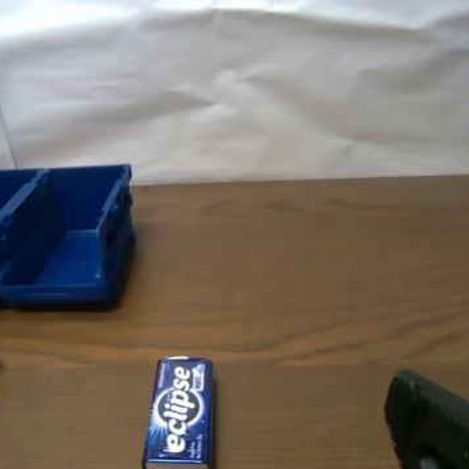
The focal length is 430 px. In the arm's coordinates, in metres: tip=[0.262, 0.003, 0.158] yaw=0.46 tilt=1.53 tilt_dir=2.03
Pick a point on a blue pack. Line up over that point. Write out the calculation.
Blue pack: at (180, 434)
Going straight down, the gripper lands: below the picture
Error right in the picture ≈ -0.015 m
Error up in the picture ≈ 0.083 m
Picture right, in the arm's axes = (cos(yaw), sin(yaw)) = (cos(0.46), sin(0.46)) = (0.896, 0.444)
Picture up, in the arm's axes = (-sin(yaw), cos(yaw)) = (-0.444, 0.896)
Move = error right × picture right + error up × picture up = -0.015 × (0.896, 0.444) + 0.083 × (-0.444, 0.896) = (-0.050, 0.068) m
Target = tip + move = (0.262, 0.003) + (-0.050, 0.068) = (0.212, 0.071) m
Distance to move = √((-0.050)² + 0.068²) = 0.084 m
Lined up to begin with (within 0.02 m)? 0.084 ≥ 0.02, so no
